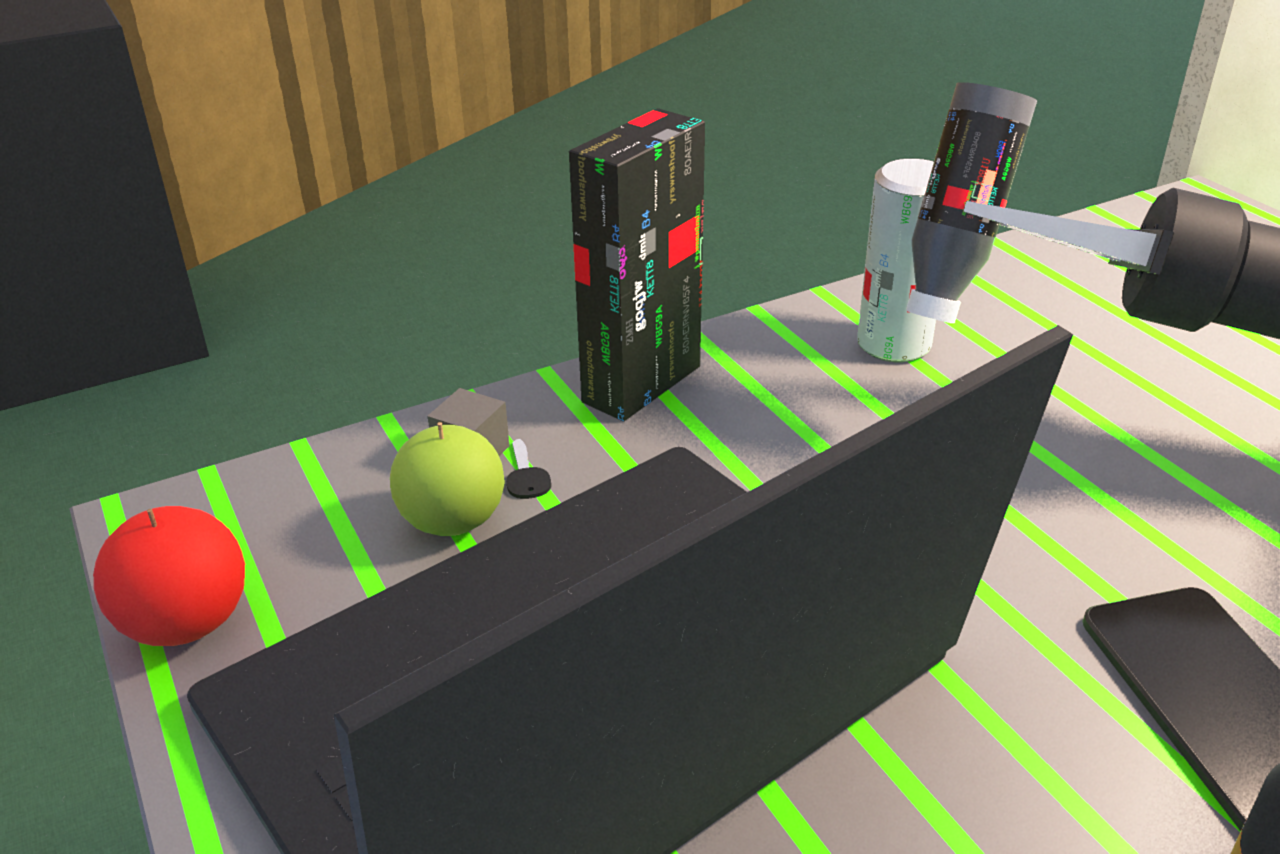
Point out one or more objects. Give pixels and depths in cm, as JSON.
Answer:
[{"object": "bottle", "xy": [961, 178], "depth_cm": 68.5}, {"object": "key", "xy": [527, 476], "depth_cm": 73.6}]

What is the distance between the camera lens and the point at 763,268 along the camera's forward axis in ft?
9.667

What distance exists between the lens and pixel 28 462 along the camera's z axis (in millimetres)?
2336

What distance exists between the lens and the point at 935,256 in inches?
27.48

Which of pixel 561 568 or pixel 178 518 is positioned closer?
pixel 178 518

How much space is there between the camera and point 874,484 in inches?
17.29

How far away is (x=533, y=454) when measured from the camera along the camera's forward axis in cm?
75.9

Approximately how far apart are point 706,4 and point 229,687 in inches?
170.26

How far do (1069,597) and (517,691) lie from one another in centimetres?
39.5

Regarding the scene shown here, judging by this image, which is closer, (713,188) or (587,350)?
(587,350)

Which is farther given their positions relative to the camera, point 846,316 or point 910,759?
point 846,316

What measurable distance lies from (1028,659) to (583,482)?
0.279 metres

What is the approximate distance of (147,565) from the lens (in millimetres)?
586

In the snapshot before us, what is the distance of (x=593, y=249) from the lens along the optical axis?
2.382 ft

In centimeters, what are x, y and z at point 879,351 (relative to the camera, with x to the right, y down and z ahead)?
(16.9, -5.3, 83.7)

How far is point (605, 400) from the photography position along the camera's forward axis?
2.583ft

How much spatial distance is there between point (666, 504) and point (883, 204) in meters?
0.253

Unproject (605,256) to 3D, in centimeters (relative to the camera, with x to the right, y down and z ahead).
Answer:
(-2.1, -10.4, 72.2)
